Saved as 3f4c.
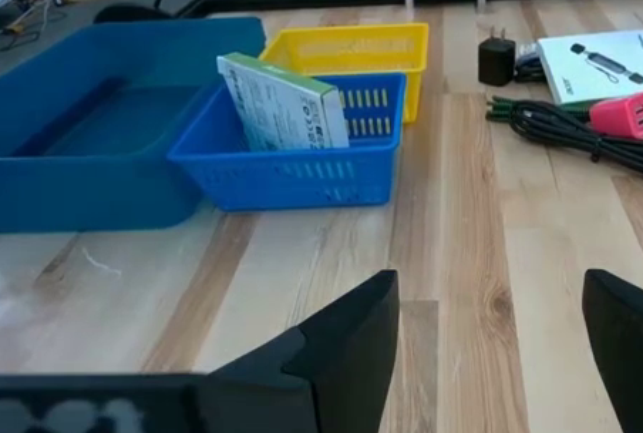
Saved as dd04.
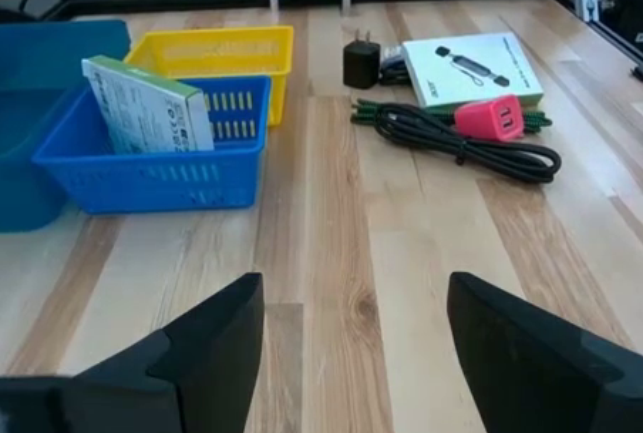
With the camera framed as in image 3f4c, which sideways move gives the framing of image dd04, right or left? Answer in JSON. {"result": "right"}
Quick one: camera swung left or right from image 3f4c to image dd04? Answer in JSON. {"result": "right"}
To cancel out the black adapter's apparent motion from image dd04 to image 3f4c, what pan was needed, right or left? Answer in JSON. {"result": "right"}
